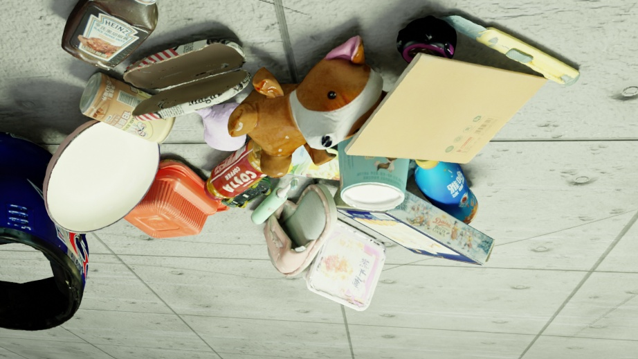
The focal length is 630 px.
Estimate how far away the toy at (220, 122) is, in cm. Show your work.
Opposite edges: (220, 103), (230, 151)
True size ≈ 6.7 cm
Size in the image = √((230 - 220)² + (151 - 103)²) = 49 px
Depth = focal length × true size / size in the image = 630 × 6.7 / 49 = 86.1 cm
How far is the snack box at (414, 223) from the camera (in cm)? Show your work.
Opposite edges: (337, 191), (491, 252)
True size ≈ 25.1 cm
Size in the image = √((491 - 337)² + (252 - 191)²) = 166 px
Depth = focal length × true size / size in the image = 630 × 25.1 / 166 = 95.3 cm
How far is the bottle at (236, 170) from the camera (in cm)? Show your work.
Opposite edges: (207, 190), (259, 152)
True size ≈ 9.8 cm
Size in the image = √((259 - 207)² + (190 - 152)²) = 64 px
Depth = focal length × true size / size in the image = 630 × 9.8 / 64 = 96.5 cm
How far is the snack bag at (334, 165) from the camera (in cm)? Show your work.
Opposite edges: (292, 158), (385, 158)
True size ≈ 13.6 cm
Size in the image = 385 - 292 = 93 px
Depth = focal length × true size / size in the image = 630 × 13.6 / 93 = 92.1 cm
